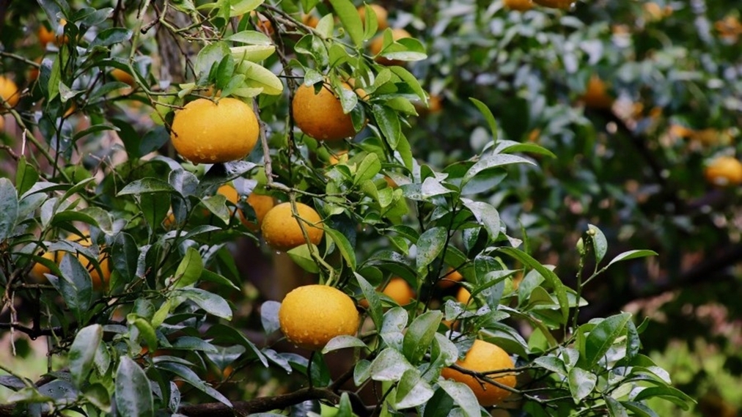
How far do you reckon the green leaf at 493,164 is from the yellow-orange citrus fruit at 214,130 in m? Format: JSON -> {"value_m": 0.23}
How far do you reckon pixel 399,84 is from pixel 325,94 in m? Format: JSON -> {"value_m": 0.07}
How far do you reckon pixel 336,183 is from pixel 447,208 in m? Format: JSON -> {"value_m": 0.09}
Depth of the green leaf at 493,164 from the viewer in m? Format: JSON -> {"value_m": 1.13}
Depth to the yellow-orange citrus fruit at 214,130, please. Give it in m. Format: JSON -> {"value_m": 1.06}
Pixel 399,84 — depth in m? Format: JSON -> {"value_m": 1.15}
